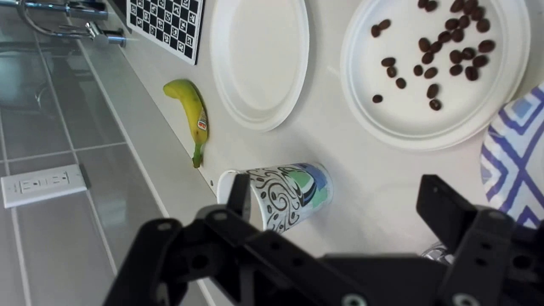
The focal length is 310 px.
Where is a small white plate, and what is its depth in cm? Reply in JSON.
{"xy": [405, 114], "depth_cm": 27.8}
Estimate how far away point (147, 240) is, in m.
0.099
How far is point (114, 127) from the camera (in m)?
0.690
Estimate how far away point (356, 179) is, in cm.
33.3
